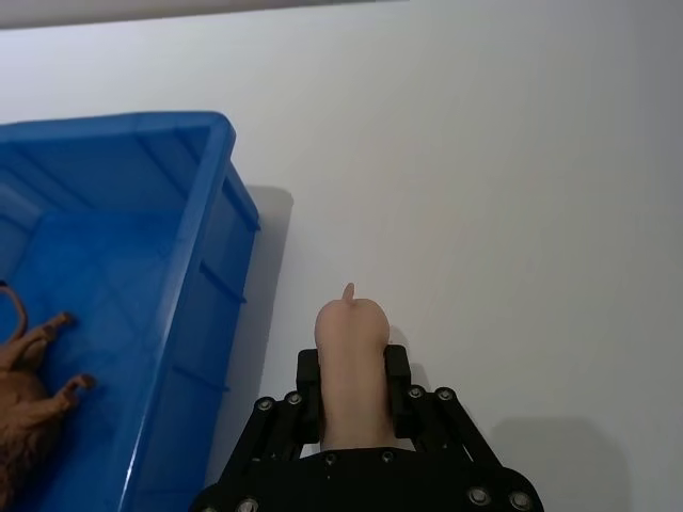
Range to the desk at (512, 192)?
The depth is 23.9 cm.
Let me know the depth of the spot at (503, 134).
25.9 cm or so.
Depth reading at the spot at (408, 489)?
Maybe 10.1 cm.
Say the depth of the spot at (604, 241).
Roughly 21.6 cm from the viewpoint.
